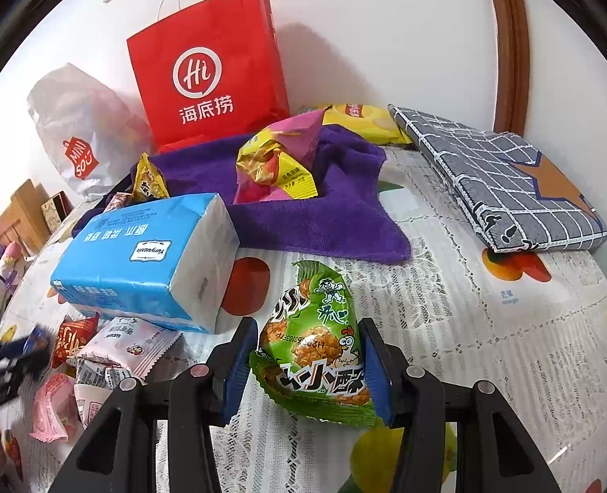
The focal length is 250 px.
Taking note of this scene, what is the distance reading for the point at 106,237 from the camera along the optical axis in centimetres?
13.9

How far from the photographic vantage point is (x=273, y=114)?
1.046ft

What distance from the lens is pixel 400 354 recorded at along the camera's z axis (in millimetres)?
84

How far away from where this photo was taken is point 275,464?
0.273 feet

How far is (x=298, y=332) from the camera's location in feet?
0.318

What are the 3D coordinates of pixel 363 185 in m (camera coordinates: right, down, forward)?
(0.054, -0.056, 0.218)

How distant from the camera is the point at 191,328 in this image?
5.39 inches

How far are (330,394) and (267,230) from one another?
0.128 metres

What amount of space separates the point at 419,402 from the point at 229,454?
0.096 metres

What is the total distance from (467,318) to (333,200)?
12.2 cm

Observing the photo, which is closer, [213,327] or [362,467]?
[362,467]

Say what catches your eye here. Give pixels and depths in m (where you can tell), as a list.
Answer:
- red paper bag [209,66]: 0.267 m
- green snack bag [314,349]: 0.093 m
- purple towel [334,224]: 0.174 m
- grey checked cloth [500,175]: 0.223 m
- white Miniso bag [80,127]
- blue tissue pack [140,260]: 0.118 m

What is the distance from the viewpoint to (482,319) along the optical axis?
12.4 cm

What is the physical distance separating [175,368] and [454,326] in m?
0.176

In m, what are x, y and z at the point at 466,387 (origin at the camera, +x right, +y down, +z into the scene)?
(0.059, 0.050, 0.065)

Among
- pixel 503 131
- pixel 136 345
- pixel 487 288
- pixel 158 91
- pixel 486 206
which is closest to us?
pixel 136 345

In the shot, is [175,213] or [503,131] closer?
[175,213]

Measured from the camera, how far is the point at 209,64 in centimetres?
26.5
